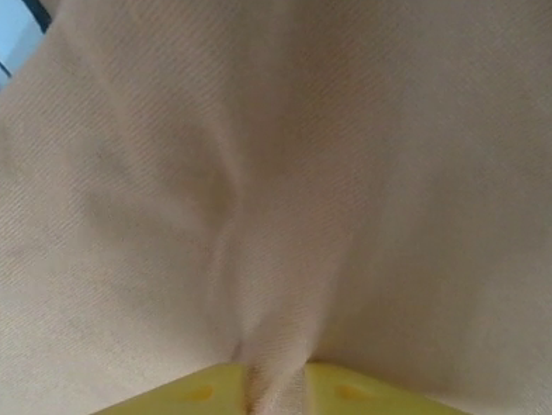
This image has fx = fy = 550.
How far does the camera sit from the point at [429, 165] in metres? approx. 0.072 m
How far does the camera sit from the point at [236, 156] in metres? approx. 0.075 m
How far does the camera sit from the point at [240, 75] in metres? approx. 0.068 m
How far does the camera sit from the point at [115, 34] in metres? approx. 0.068 m
